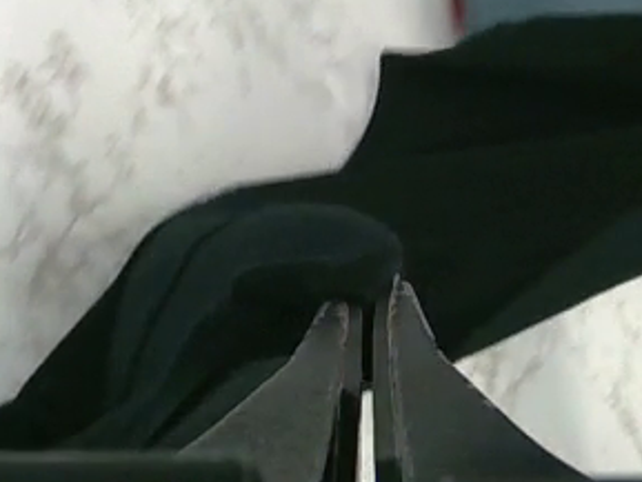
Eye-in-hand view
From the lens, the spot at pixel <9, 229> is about 64 cm away.
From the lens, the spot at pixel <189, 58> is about 75 cm away.
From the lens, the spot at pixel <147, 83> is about 72 cm away.
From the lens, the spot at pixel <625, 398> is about 83 cm away.
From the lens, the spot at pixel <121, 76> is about 71 cm away.
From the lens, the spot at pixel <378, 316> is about 12 cm away.
